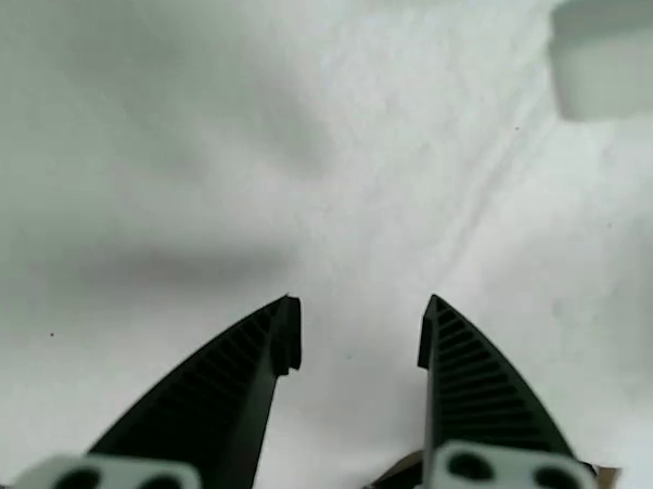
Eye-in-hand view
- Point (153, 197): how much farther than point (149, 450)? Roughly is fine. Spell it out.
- six centimetres
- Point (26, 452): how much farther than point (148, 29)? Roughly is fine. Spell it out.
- eight centimetres
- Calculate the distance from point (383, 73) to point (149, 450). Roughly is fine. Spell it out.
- ten centimetres
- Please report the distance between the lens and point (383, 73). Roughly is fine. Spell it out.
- thirteen centimetres
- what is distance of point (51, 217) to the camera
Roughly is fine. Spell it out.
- fifteen centimetres
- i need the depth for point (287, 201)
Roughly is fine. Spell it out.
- fifteen centimetres
